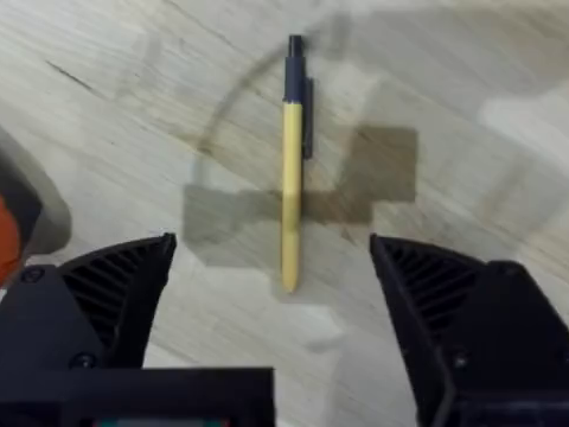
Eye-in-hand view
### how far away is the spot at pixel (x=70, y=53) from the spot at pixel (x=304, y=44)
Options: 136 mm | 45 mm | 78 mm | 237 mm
136 mm

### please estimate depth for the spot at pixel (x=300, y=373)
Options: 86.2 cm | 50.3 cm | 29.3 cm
29.3 cm

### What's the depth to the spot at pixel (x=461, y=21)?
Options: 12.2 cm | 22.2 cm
22.2 cm

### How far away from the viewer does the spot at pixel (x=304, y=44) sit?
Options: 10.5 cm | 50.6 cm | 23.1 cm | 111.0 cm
23.1 cm

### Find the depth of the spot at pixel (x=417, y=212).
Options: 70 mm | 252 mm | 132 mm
252 mm

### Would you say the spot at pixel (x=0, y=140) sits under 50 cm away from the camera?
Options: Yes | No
Yes

